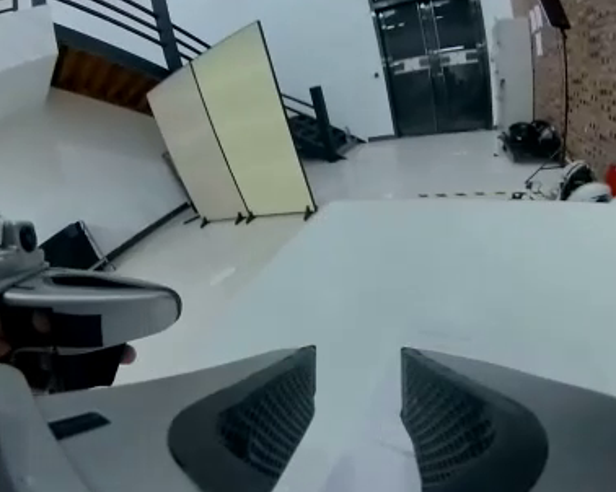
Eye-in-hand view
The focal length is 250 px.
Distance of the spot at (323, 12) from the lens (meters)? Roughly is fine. The spot at (323, 12) is at a depth of 3.7 m.
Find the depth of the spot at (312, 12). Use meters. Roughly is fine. In this image, the depth of the spot at (312, 12) is roughly 3.7 m.
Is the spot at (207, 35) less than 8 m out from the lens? yes
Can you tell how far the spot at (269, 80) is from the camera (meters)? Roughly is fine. The spot at (269, 80) appears at a camera distance of 1.9 m.
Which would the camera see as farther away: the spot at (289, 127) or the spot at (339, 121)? Comparing how far the spot at (289, 127) and the spot at (339, 121) are from the camera, the farther is the spot at (339, 121).
